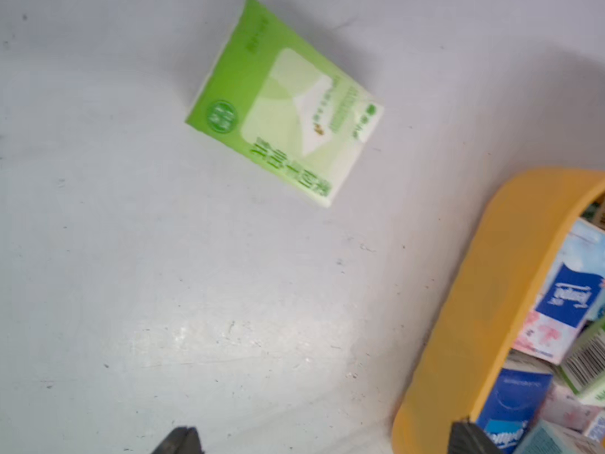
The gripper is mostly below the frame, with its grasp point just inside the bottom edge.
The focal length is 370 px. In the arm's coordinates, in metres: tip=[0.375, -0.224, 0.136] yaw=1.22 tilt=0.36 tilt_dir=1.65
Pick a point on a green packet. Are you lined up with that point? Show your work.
Green packet: at (279, 104)
Spot straight below the gripper: (237, 258)
Error right in the image ≈ 0.017 m
Error up in the image ≈ 0.073 m
Image right, in the arm's axes = (cos(yaw), sin(yaw)) = (cos(1.22), sin(1.22)) = (0.344, 0.939)
Image up, in the arm's axes = (-sin(yaw), cos(yaw)) = (-0.939, 0.344)
Move = error right · image right + error up · image up = 0.017 · (0.344, 0.939) + 0.073 · (-0.939, 0.344) = (-0.063, 0.041) m
New position = tip + move = (0.375, -0.224) + (-0.063, 0.041) = (0.312, -0.183) m
Length of the move = √((-0.063)² + 0.041²) = 0.075 m
Lined up (within 0.02 m)? 0.075 ≥ 0.02, so no
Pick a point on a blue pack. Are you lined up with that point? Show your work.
Blue pack: at (524, 383)
Spot straight below the gripper: (237, 258)
Error right in the image ≈ 0.146 m
Error up in the image ≈ -0.067 m
Image right, in the arm's axes = (cos(yaw), sin(yaw)) = (cos(1.22), sin(1.22)) = (0.344, 0.939)
Image up, in the arm's axes = (-sin(yaw), cos(yaw)) = (-0.939, 0.344)
Move = error right · image right + error up · image up = 0.146 · (0.344, 0.939) + (-0.067) · (-0.939, 0.344) = (0.113, 0.114) m
New position = tip + move = (0.375, -0.224) + (0.113, 0.114) = (0.488, -0.110) m
Length of the move = √(0.113² + 0.114²) = 0.161 m
Lined up (within 0.02 m)? 0.161 ≥ 0.02, so no
